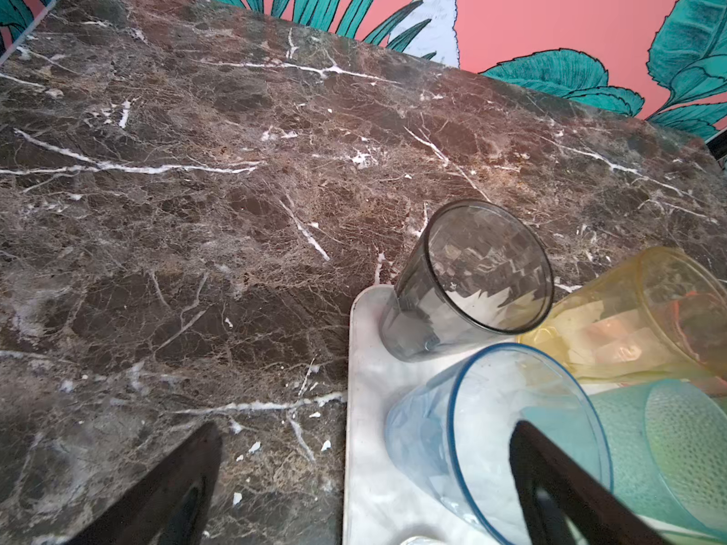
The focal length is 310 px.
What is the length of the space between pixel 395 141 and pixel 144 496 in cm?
41.6

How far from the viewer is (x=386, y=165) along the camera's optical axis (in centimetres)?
39.0

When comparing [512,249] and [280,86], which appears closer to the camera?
[512,249]

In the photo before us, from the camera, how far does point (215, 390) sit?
248 mm

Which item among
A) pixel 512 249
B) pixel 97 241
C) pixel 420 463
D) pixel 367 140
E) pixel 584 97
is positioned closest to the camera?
pixel 420 463

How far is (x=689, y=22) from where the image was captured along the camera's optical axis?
0.472m

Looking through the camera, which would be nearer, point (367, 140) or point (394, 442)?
point (394, 442)

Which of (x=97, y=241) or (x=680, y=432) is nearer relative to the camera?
(x=680, y=432)

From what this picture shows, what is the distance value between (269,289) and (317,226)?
83mm

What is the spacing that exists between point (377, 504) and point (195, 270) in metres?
0.239

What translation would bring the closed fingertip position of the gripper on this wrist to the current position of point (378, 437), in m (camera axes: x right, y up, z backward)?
(0.014, -0.080, -0.163)

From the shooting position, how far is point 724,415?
204 millimetres

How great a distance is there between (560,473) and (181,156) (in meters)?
0.387

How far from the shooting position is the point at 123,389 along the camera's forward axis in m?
0.235

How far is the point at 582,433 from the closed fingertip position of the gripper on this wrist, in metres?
0.132

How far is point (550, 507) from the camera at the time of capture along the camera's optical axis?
8.2 cm

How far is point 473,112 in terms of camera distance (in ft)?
1.569

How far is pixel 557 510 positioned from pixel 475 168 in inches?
16.23

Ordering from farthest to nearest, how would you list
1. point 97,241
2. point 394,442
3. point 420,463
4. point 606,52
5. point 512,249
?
point 606,52 → point 97,241 → point 394,442 → point 512,249 → point 420,463

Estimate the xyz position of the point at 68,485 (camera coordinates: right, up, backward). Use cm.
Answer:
(-19.6, -13.3, -20.7)

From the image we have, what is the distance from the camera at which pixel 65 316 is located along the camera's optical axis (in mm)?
245

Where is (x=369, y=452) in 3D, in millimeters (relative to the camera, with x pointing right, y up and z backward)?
(5, -135, -252)

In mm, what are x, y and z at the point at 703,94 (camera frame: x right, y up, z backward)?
(635, 311, -567)

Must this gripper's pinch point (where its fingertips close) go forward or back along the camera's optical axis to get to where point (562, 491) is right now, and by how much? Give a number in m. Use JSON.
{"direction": "back", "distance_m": 0.023}

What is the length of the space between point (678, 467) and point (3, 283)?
0.484 meters

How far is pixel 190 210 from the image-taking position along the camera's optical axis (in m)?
0.305

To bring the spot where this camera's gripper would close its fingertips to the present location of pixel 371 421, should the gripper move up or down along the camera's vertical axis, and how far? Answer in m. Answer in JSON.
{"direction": "down", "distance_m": 0.069}
